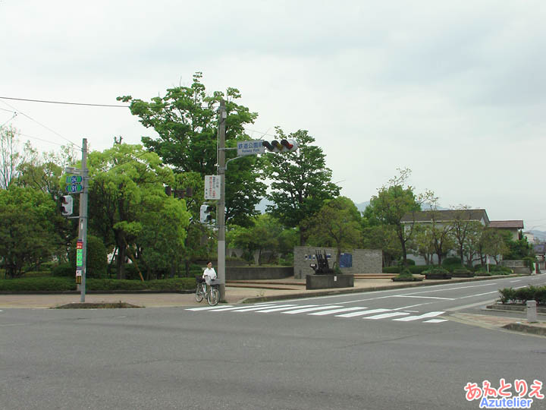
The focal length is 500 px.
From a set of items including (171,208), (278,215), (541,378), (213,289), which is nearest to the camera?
(541,378)

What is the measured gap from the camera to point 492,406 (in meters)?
6.02

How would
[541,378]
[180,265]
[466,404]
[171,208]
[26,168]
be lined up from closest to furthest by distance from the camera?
[466,404] < [541,378] < [171,208] < [180,265] < [26,168]

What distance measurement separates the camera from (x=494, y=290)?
32.0 meters

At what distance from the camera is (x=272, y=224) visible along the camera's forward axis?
68.3 metres

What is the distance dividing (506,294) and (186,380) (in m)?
16.4

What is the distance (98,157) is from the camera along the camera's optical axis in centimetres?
2714

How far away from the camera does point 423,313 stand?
717 inches

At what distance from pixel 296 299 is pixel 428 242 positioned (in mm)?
29155

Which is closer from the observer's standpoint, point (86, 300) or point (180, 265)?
point (86, 300)

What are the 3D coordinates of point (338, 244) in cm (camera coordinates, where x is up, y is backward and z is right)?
(-313, -3944, 516)

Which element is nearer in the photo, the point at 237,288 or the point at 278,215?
the point at 237,288

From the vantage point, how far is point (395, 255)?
70.1 meters

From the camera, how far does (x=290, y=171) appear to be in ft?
164

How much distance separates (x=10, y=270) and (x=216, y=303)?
14476 mm

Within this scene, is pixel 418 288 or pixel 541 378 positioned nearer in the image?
pixel 541 378

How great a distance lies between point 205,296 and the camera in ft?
72.8

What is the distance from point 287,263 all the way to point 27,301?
38133mm

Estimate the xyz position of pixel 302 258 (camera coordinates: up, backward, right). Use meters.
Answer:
(-4.48, -41.97, 2.51)

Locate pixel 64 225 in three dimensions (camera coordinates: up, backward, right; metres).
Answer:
(-1.31, -31.58, -13.12)

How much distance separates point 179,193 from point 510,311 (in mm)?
15758

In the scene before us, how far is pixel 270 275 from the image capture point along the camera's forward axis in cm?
4200

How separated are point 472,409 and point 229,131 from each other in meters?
33.2
